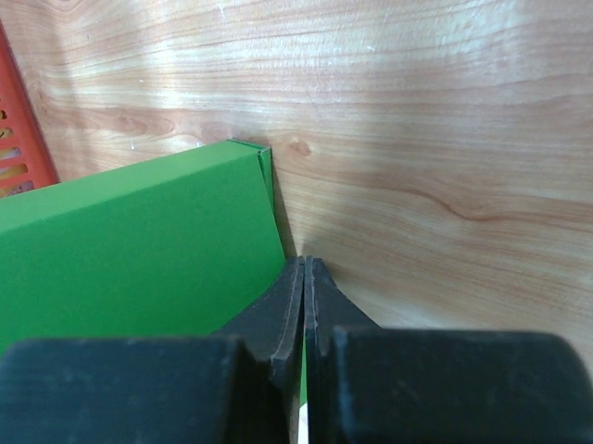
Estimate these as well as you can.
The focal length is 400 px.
- What's the depth to the surface at 132,28? (Unit: m) Leave out the unit.
= 0.187
- Is distance camera to the surface at 110,104 smaller than 0.1 meters? True or false?
= False.
- The surface at 271,131 and the surface at 1,346: which of them is farther from the lens?
= surface at 271,131
- Guess how far the surface at 103,132 is from the lens. (Unit: m) Leave out the unit.
= 0.250
